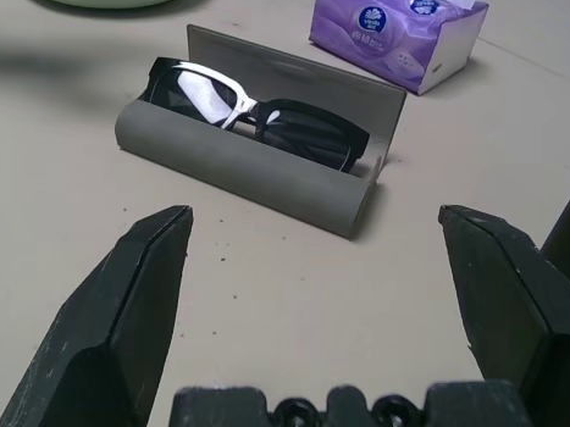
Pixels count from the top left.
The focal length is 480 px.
**Question:** Work out which of the surface at (438, 240) and the surface at (520, 93) is closer to the camera.
(A) the surface at (520, 93)
(B) the surface at (438, 240)
**Answer:** B

**Question:** Which object lies further away from the lens, the surface at (254, 50) or the surface at (474, 103)?
(A) the surface at (474, 103)
(B) the surface at (254, 50)
**Answer:** A

**Question:** From this vantage point, how far off is the black sunglasses located at (258, 116)?
(A) 59.1cm
(B) 27.8cm
**Answer:** B

